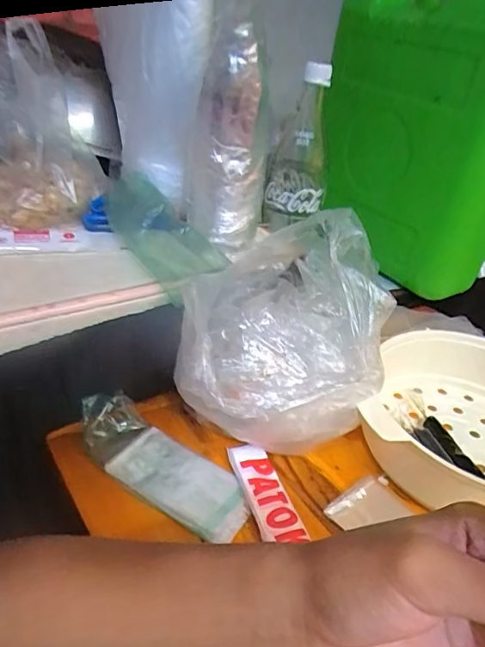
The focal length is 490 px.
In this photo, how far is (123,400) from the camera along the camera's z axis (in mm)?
479

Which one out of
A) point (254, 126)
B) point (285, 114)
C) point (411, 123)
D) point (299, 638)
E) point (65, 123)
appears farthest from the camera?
point (411, 123)

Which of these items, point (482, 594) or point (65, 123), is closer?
point (482, 594)

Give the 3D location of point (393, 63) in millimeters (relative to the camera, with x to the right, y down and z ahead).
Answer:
(188, -324, 613)

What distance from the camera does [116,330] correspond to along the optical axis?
1.524 ft

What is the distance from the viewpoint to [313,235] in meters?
0.50

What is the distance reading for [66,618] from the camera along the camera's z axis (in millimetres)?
265

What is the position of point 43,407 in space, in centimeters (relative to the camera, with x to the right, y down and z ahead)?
(-18.8, 7.9, 46.5)

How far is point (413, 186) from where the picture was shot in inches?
25.94

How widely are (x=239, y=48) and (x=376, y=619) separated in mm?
404

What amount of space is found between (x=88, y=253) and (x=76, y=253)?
12 mm

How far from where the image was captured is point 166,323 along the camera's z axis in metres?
0.49

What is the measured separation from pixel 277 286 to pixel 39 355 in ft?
0.73

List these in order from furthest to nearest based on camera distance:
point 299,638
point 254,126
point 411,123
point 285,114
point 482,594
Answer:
point 411,123
point 285,114
point 254,126
point 299,638
point 482,594

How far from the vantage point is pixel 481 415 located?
566 millimetres

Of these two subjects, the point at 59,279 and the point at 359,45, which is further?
the point at 359,45

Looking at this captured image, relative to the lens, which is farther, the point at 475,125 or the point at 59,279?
the point at 475,125

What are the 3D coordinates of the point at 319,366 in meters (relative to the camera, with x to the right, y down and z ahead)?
(0.063, 0.035, 0.405)

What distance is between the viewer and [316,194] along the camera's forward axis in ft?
1.91

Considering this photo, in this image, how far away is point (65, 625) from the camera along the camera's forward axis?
0.867ft

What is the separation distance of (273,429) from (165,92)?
37.8 cm

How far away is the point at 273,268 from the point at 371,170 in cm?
28.9

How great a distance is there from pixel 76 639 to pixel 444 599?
0.655ft
